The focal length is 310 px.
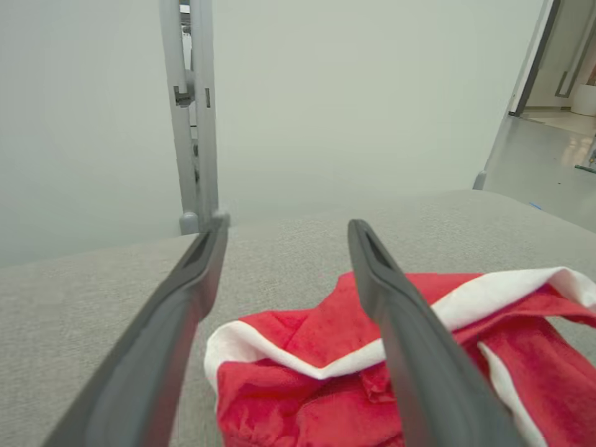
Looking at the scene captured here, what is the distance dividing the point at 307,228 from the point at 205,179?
32.3 centimetres

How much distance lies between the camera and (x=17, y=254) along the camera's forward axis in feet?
1.74

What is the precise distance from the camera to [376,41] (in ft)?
2.10

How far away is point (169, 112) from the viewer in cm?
54.0

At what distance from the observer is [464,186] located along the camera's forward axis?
1039mm

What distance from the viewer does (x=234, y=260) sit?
32.1 cm

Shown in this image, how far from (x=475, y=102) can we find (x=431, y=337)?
998 mm

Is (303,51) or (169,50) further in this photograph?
(303,51)

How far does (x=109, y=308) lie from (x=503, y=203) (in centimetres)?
60.0

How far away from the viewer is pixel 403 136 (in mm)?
805

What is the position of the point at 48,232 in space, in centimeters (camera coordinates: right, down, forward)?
(-47.6, 1.8, 53.9)

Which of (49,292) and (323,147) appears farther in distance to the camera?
(323,147)

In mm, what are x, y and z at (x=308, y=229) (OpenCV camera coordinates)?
(14, 7, 397)

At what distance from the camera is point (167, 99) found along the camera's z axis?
52.8cm

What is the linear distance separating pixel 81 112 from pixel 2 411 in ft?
1.55

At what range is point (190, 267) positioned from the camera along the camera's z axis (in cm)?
8.2

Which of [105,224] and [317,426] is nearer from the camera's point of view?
[317,426]

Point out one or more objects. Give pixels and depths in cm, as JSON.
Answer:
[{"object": "garment", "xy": [315, 384], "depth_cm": 17.2}]
